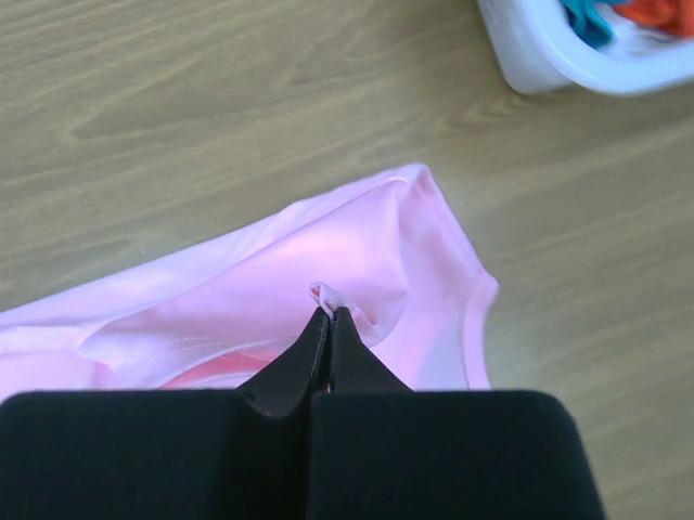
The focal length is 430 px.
closer to viewer pixel (582,53) vs pixel (530,282): pixel (582,53)
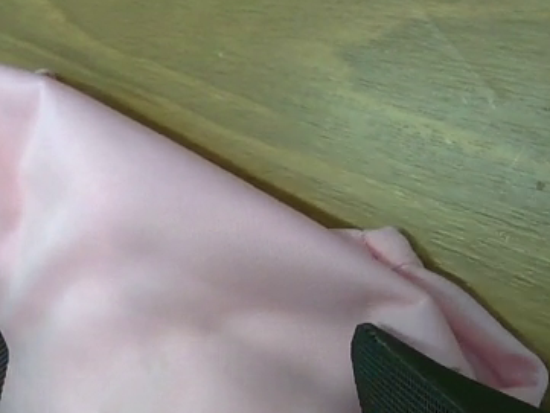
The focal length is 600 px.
closer to viewer pixel (317,153) vs pixel (168,130): pixel (317,153)
